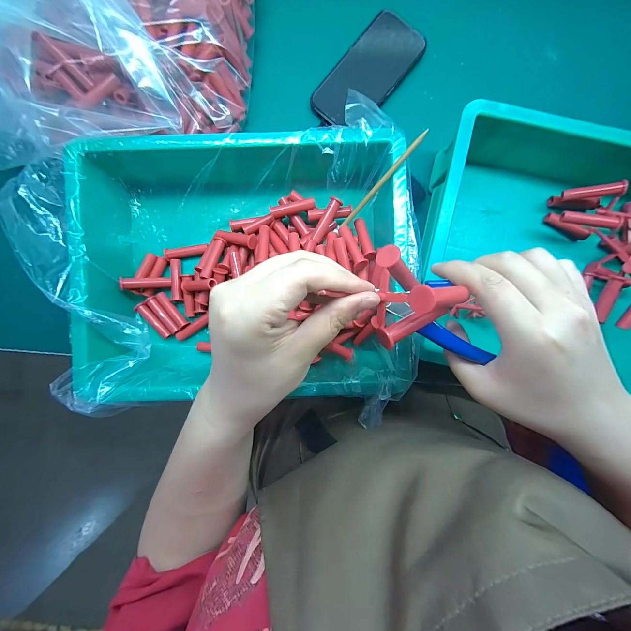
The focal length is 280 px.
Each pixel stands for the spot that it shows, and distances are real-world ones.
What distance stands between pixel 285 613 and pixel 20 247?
1.160ft

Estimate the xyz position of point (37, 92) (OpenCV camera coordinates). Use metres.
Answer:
(-0.282, -0.226, 0.283)

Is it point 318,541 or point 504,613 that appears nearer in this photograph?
point 504,613

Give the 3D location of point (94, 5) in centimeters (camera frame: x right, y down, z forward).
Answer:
(-19.2, -26.9, 24.2)

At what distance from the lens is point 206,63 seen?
0.983 ft

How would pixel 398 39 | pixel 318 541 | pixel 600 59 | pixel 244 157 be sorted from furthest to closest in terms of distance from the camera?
1. pixel 600 59
2. pixel 398 39
3. pixel 244 157
4. pixel 318 541

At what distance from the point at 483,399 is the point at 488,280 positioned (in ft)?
0.27

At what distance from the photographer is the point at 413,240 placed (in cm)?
28.1

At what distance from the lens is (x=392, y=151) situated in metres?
0.28

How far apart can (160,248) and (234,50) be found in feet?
0.77

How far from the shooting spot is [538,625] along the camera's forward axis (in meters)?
0.09

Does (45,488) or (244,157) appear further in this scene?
(45,488)

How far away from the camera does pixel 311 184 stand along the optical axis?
0.31 m

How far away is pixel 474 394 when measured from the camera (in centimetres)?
19.9

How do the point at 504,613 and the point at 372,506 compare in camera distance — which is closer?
the point at 504,613

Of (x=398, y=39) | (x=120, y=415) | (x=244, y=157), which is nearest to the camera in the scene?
(x=244, y=157)

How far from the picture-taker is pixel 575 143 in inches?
11.56

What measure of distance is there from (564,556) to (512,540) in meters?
0.02

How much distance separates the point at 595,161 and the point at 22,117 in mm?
604

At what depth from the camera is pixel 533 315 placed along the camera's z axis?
0.16m

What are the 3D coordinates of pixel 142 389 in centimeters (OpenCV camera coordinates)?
(-17.5, 7.5, 28.2)

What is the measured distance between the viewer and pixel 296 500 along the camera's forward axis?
0.19 metres

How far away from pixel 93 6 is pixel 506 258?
39.7 cm
